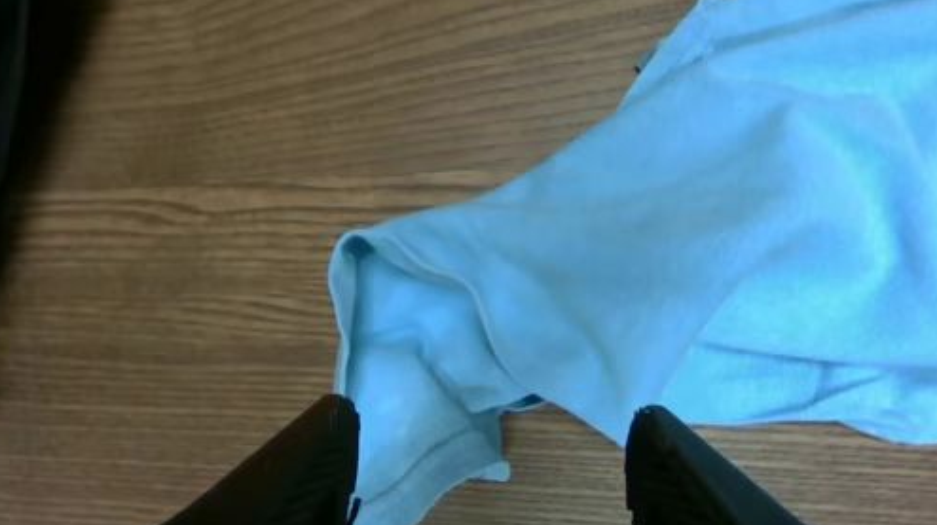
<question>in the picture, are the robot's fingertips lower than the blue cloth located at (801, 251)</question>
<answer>yes</answer>
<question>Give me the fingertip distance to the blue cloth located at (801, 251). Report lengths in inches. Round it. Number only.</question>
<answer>6</answer>
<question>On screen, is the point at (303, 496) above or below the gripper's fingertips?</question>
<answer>below</answer>
